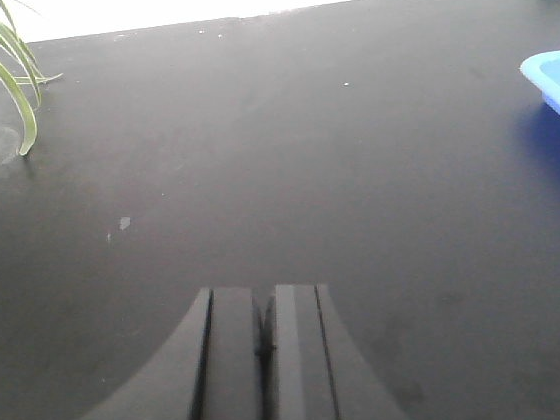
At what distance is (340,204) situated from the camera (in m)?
0.361

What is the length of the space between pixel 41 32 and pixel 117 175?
1.582 ft

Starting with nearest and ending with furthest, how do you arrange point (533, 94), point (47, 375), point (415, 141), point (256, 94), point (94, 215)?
point (47, 375) < point (94, 215) < point (415, 141) < point (533, 94) < point (256, 94)

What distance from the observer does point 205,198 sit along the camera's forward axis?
0.387 meters

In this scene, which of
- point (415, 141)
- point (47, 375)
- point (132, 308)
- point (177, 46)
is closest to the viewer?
point (47, 375)

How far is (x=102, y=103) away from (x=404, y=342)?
440mm

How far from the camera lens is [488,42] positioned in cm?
56.3

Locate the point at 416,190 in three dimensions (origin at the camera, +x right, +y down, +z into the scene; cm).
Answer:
(10.0, -1.4, 36.4)

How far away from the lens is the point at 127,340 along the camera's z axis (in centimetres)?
28.5

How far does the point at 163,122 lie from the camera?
501mm

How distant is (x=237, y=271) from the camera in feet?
1.048

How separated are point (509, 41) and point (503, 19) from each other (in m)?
0.078

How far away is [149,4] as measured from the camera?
0.750 m

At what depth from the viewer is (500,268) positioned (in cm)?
29.7

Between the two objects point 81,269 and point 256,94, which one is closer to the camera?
point 81,269

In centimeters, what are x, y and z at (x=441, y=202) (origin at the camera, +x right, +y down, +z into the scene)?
(11.3, -0.5, 35.0)

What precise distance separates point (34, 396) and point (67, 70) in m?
0.508

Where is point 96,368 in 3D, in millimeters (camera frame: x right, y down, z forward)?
(-101, 87, 272)

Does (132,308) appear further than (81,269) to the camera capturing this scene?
No

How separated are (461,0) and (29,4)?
2.100 feet

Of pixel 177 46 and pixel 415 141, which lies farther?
pixel 177 46

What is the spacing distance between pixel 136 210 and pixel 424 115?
266 mm

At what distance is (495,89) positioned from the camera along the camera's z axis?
1.549ft
